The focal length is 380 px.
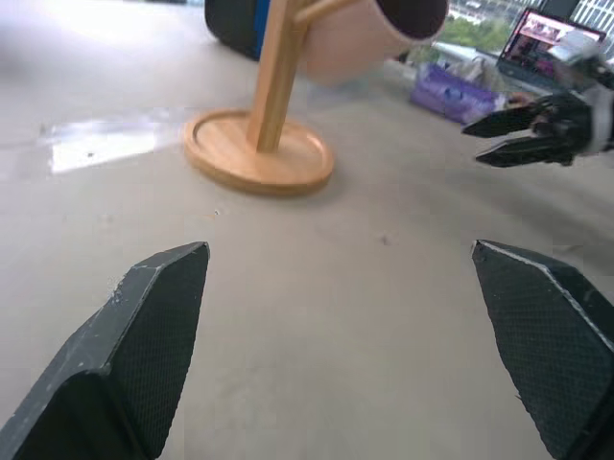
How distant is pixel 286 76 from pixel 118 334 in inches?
8.91

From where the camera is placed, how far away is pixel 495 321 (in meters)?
0.091

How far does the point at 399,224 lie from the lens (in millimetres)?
287

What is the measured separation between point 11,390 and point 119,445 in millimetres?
100

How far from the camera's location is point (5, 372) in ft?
0.433

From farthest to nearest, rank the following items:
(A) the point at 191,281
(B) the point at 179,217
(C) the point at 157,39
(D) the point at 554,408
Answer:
(C) the point at 157,39 > (B) the point at 179,217 > (A) the point at 191,281 > (D) the point at 554,408

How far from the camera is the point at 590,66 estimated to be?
0.319 metres

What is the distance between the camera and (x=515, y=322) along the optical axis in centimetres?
8.0

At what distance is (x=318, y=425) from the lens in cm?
14.9

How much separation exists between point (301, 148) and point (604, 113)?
0.848 ft

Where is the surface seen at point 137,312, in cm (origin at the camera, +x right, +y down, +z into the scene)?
(-2.8, 1.4, 6.3)

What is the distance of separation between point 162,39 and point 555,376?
0.567 m

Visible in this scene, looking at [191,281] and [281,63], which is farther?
[281,63]

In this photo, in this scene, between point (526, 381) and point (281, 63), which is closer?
point (526, 381)

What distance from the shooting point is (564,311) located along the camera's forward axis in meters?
0.065

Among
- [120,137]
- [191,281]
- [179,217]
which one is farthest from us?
[120,137]

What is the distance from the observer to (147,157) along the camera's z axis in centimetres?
26.9

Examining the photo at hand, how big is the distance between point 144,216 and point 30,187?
0.066 m

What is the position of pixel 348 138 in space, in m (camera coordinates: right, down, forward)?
(0.043, -0.098, 0.395)

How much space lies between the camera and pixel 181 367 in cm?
7.9

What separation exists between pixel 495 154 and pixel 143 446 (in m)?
0.380

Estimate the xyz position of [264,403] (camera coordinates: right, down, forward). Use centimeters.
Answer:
(-1.7, 6.9, 15.1)

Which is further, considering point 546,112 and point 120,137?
point 546,112
